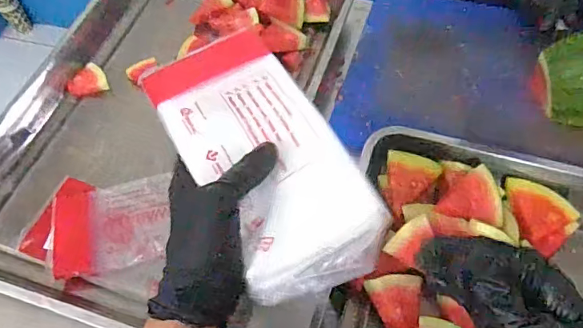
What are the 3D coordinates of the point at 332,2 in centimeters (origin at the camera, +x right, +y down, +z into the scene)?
(6.5, -25.6, 75.2)

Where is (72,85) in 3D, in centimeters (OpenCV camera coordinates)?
(-32.8, -11.8, 71.3)

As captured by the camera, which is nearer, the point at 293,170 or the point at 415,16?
the point at 293,170

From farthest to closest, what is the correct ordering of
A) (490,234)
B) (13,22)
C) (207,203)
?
1. (13,22)
2. (490,234)
3. (207,203)

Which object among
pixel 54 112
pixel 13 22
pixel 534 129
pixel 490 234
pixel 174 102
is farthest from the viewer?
pixel 13 22

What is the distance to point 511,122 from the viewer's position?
2.061 ft

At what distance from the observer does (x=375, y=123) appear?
638 mm

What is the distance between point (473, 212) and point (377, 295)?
0.140 metres

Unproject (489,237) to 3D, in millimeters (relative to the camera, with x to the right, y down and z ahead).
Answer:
(205, 76, 493)

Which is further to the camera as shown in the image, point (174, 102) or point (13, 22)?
point (13, 22)

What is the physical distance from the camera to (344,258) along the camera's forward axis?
12.55 inches

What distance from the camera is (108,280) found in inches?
22.09

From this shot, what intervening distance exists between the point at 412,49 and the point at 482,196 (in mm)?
261

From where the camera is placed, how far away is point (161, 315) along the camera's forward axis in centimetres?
30.1

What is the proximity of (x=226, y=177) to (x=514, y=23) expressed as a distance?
53.6cm

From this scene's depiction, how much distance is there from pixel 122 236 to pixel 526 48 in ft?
1.901

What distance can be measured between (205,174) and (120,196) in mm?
300

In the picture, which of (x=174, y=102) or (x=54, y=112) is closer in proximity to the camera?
(x=174, y=102)

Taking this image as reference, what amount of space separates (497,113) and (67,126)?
595mm

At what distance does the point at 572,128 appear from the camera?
1.961ft

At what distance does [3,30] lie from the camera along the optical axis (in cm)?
199.1

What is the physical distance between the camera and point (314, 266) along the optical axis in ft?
1.048

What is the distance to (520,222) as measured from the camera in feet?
1.747
